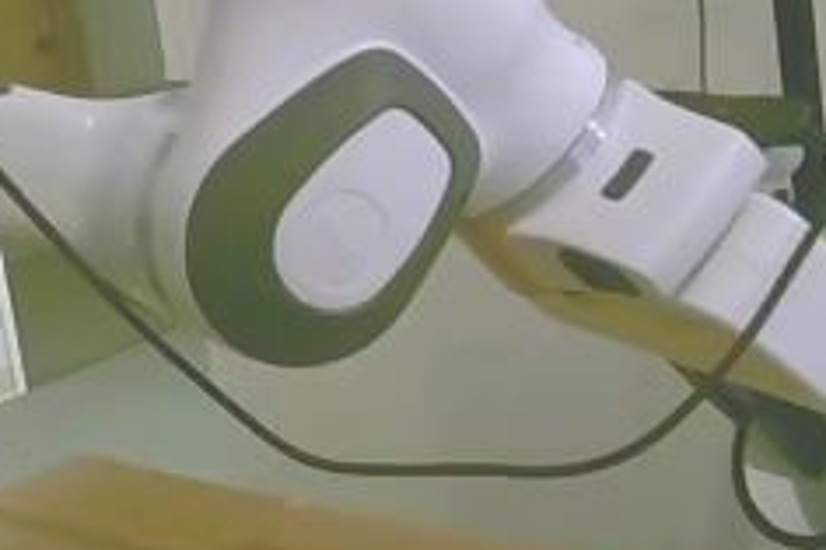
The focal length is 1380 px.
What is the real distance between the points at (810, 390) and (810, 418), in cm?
12.7
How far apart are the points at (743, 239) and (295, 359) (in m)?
0.16
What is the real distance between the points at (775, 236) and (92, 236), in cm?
24.8
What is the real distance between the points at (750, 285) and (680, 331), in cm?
6.3
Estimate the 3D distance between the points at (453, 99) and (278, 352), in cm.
10.3
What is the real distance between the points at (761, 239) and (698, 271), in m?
0.02
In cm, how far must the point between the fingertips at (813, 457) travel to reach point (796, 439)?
2.8
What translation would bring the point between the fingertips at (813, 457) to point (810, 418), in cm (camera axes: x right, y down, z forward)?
-1.0, -1.9, -2.1
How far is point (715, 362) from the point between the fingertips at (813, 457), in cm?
12.1
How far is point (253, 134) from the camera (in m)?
0.43
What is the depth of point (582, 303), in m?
0.58
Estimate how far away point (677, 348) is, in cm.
54.1
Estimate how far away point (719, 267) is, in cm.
46.2
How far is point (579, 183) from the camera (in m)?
0.48
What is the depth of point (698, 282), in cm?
46.3
